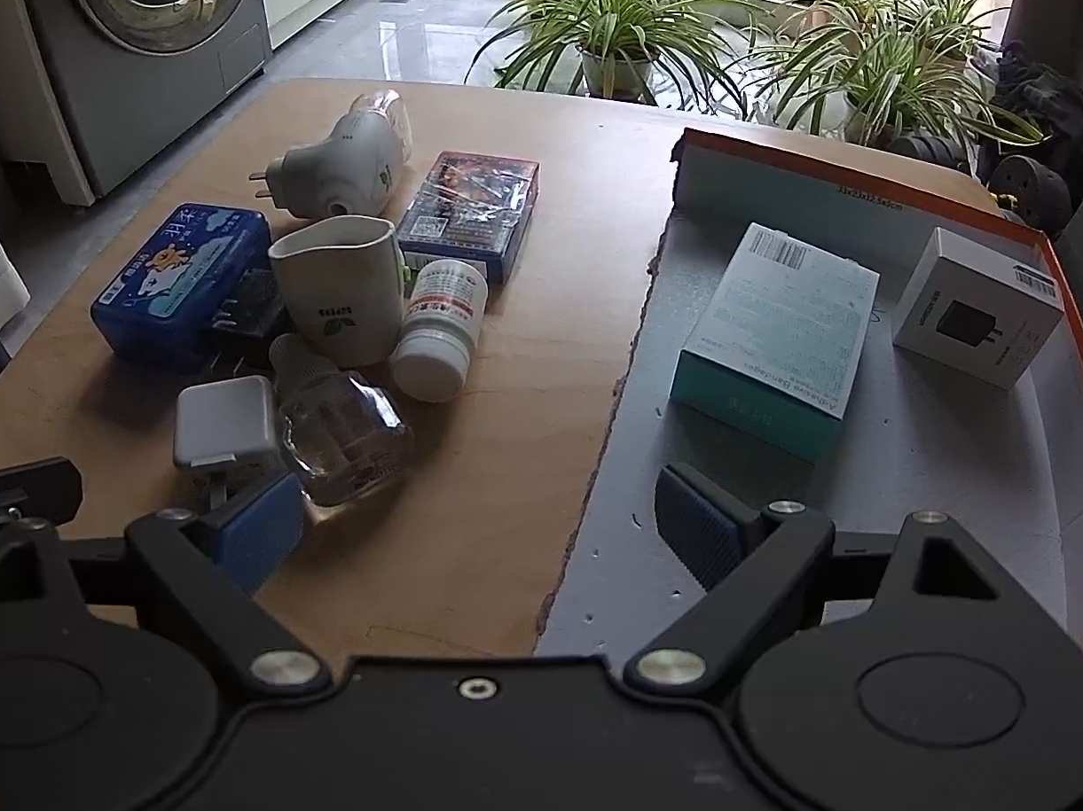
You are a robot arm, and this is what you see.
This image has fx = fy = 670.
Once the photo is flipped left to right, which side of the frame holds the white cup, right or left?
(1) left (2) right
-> 2
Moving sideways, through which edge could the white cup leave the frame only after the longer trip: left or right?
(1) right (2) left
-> 1
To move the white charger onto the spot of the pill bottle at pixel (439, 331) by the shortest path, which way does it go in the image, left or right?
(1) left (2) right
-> 2
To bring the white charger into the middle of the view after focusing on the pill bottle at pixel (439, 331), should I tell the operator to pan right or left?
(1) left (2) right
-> 1
